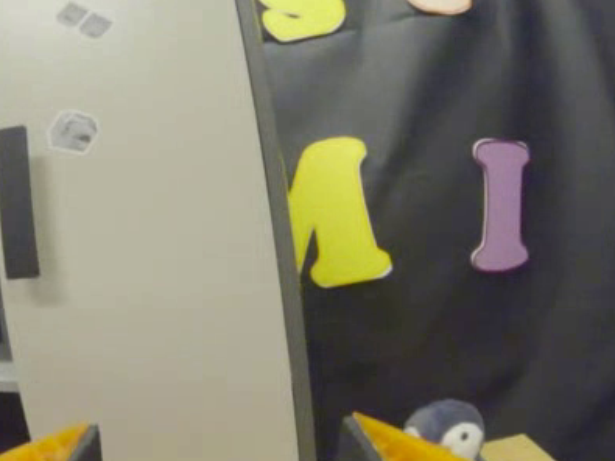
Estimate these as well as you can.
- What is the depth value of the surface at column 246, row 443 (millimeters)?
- 425 mm
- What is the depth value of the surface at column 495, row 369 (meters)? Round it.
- 1.01 m
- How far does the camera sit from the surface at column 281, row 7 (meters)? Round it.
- 1.03 m
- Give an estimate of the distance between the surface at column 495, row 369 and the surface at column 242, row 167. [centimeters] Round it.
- 85 cm
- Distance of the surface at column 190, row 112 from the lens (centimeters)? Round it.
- 43 cm
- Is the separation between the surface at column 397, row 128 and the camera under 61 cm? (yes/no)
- no
